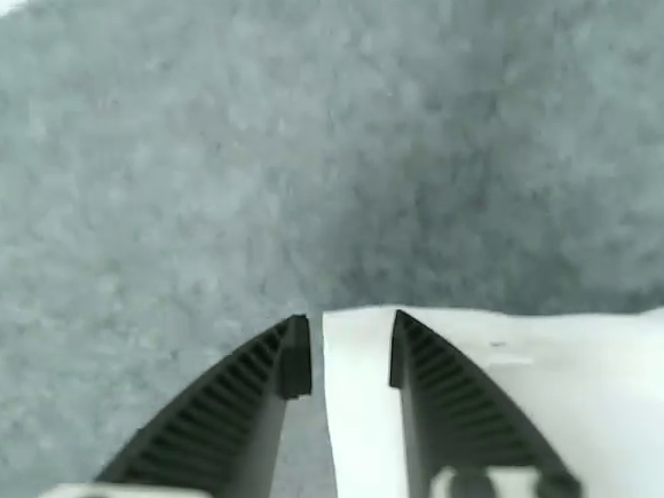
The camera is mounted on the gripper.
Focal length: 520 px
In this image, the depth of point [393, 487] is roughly 16.6 centimeters.
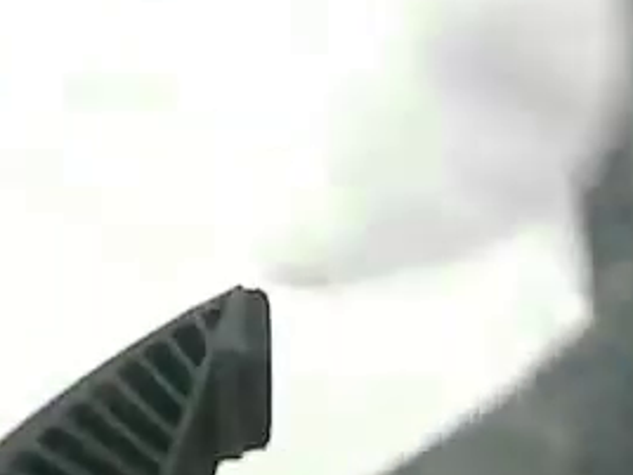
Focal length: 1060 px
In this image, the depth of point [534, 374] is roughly 19.4 centimeters.
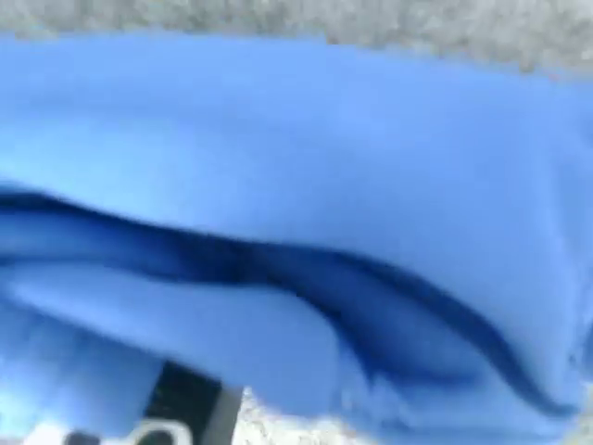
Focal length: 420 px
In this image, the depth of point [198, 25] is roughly 9.3 centimeters.
